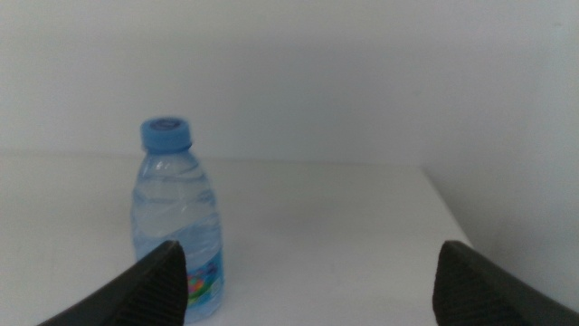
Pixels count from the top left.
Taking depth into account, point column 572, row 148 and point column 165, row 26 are fifty-one centimetres apart.
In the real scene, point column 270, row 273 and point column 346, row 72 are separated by twenty-nine centimetres, point to point.
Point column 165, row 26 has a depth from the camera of fifty-one centimetres.
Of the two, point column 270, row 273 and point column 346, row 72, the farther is point column 346, row 72.
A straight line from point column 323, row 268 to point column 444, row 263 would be twenty-nine centimetres long.
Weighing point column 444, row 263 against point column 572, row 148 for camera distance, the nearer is point column 444, row 263.
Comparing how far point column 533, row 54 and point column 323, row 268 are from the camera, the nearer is point column 323, row 268.
